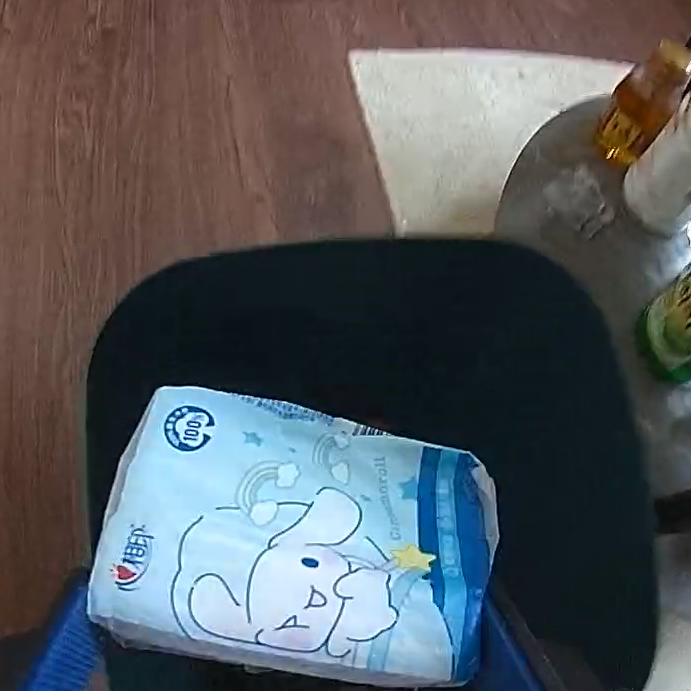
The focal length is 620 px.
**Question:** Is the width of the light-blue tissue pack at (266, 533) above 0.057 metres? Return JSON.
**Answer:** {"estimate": true}

